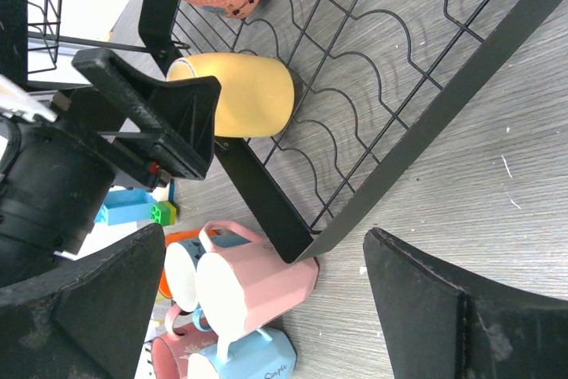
[request] gripper pushed 17in where it points... still short of the yellow cup seen at (254, 106)? Answer yes or no.
[reply] No
[request] What's the approach distance from the fingertips to the dish rack seen at (322, 35), in inches? Number only.
[reply] 9.7
[request] Fingertips to the pink cup seen at (250, 286), what's the distance, in inches? Number only.
[reply] 6.4
[request] From the wrist camera, does the yellow cup seen at (254, 106) show up left or right of the gripper?
[reply] left
